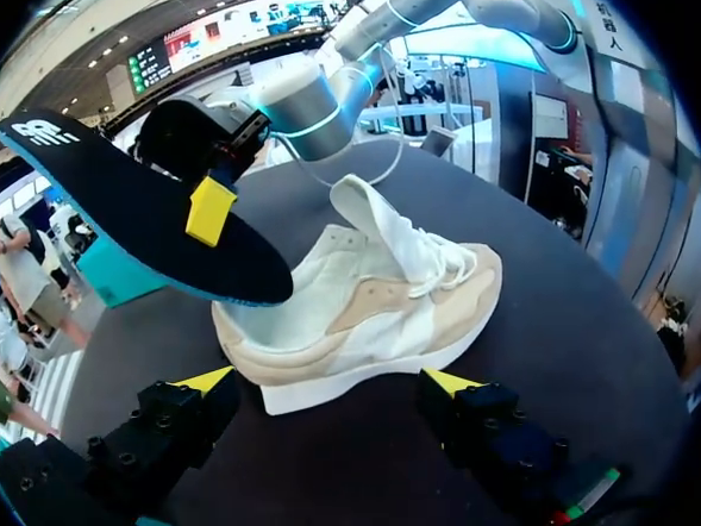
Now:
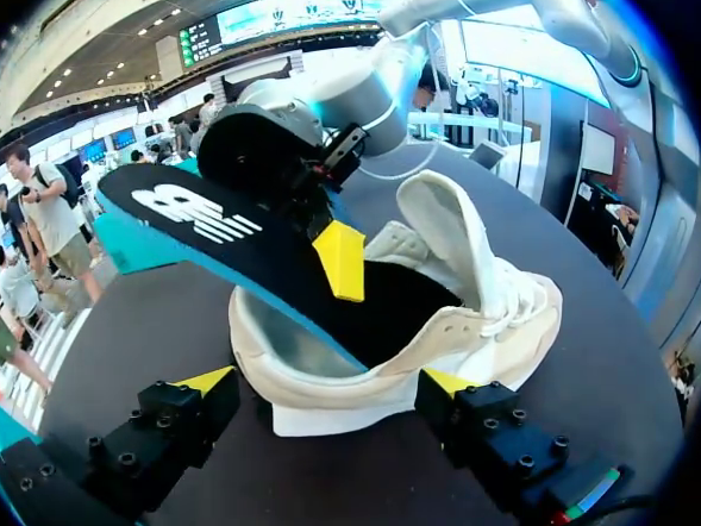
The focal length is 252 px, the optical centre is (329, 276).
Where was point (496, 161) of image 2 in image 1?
[448, 144]
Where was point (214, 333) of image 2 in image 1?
[205, 342]
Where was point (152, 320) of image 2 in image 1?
[148, 342]
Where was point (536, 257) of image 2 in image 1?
[483, 229]
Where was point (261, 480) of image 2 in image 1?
[264, 455]
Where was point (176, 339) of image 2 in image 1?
[172, 354]
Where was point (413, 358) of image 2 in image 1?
[354, 321]
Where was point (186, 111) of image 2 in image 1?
hidden
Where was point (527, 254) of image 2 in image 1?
[475, 227]
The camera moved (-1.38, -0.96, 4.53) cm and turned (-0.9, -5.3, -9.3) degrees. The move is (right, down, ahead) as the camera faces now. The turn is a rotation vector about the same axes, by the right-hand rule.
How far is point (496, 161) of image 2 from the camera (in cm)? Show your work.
Same point in image 1: (448, 144)
Lens distortion: too large to triangulate
Depth by eye ~ 92.2 cm
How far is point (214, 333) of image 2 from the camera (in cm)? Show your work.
Same point in image 1: (205, 342)
Lens distortion: too large to triangulate
Depth by eye ~ 26.8 cm
